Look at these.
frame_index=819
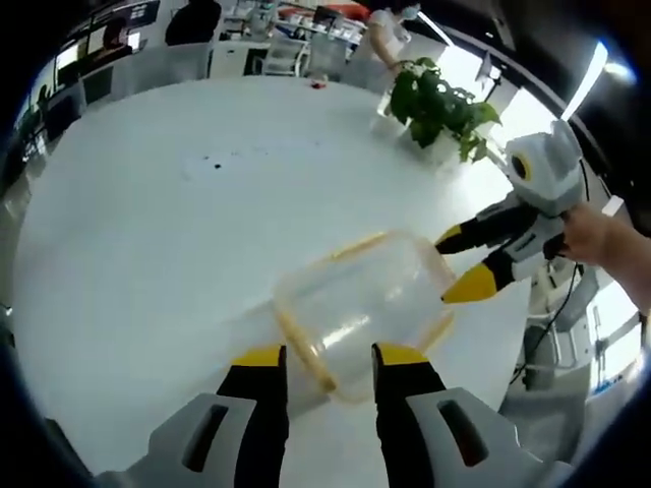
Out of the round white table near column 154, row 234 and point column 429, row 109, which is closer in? Looks like the round white table near column 154, row 234.
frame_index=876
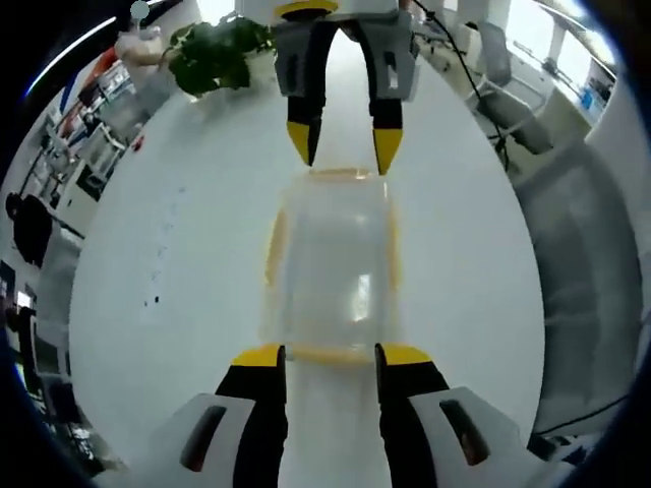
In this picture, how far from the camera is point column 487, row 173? About 28.5 cm.
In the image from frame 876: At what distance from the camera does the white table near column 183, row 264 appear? 28.0 cm or so.
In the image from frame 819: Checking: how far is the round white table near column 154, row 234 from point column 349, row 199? approx 29.2 cm
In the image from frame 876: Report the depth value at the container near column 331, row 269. Looks like 25.4 cm.
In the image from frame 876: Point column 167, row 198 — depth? The camera is 34.6 cm from point column 167, row 198.
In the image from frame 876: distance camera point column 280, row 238 Around 27.8 cm.
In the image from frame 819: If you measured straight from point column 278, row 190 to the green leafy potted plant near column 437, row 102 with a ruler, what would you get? It's about 46.3 cm.
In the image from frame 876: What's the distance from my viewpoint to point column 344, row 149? 32.8 cm, roughly.
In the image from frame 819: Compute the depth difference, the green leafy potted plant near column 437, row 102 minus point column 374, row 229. Looks like 8.6 cm.
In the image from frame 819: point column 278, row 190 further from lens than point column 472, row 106 no
